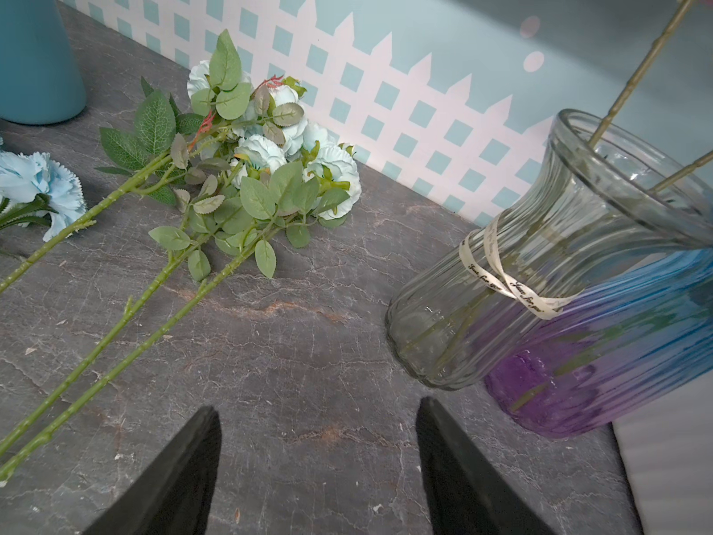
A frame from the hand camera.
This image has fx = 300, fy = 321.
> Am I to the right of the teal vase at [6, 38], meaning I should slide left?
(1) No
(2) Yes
(2) Yes
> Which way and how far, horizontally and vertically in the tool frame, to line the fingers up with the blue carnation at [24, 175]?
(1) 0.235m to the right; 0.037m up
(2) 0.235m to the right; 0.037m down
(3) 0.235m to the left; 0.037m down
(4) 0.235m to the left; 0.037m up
(4) 0.235m to the left; 0.037m up
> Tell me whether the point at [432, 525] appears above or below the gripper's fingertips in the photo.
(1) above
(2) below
(2) below
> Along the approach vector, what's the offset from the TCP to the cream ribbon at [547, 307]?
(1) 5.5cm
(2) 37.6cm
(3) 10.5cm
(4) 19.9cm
(3) 10.5cm
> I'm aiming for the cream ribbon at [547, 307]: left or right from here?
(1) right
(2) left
(1) right
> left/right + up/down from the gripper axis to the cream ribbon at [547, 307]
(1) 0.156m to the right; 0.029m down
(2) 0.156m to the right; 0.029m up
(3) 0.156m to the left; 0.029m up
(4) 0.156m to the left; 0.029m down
(1) 0.156m to the right; 0.029m down
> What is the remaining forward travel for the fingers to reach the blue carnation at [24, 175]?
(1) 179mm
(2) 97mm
(1) 179mm
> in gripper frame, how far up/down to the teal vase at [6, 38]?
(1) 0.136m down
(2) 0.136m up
(2) 0.136m up
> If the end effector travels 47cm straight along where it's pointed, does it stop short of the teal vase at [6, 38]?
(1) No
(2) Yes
(1) No
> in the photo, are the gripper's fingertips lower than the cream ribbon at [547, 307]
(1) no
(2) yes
(2) yes
